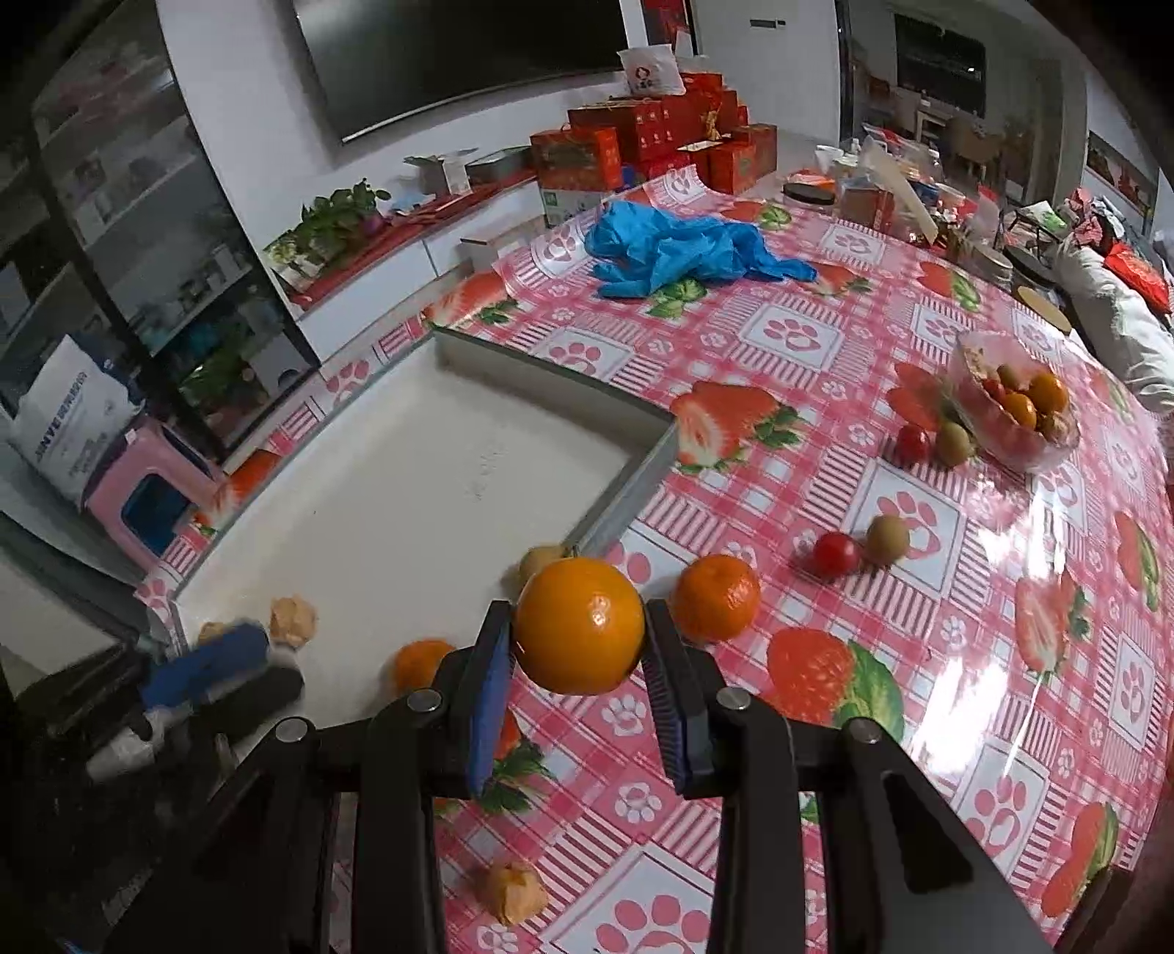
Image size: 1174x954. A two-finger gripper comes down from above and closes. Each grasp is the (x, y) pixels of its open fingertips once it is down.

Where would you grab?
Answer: [[817, 616], [839, 514]]

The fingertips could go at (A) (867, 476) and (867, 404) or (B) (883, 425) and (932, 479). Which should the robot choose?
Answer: B

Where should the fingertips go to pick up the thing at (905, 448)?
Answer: [[894, 412], [927, 494]]

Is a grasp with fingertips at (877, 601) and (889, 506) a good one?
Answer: Yes

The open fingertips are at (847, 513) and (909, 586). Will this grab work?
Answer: Yes

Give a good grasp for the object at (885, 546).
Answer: [[849, 519], [909, 578]]

